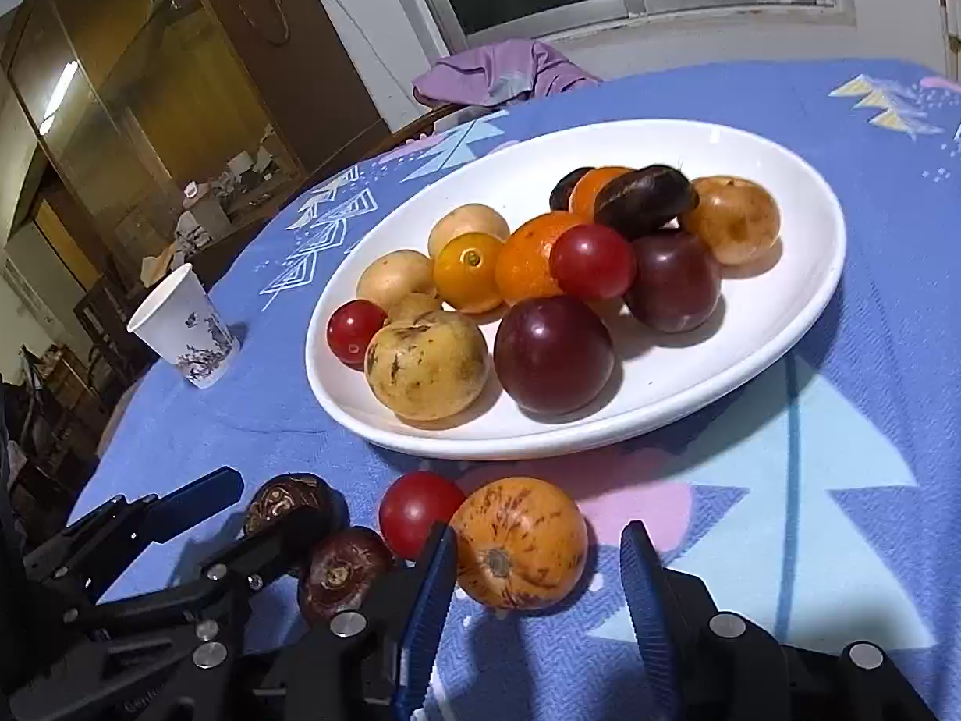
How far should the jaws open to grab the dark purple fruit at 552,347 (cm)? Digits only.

3.9

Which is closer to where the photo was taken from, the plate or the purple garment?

plate

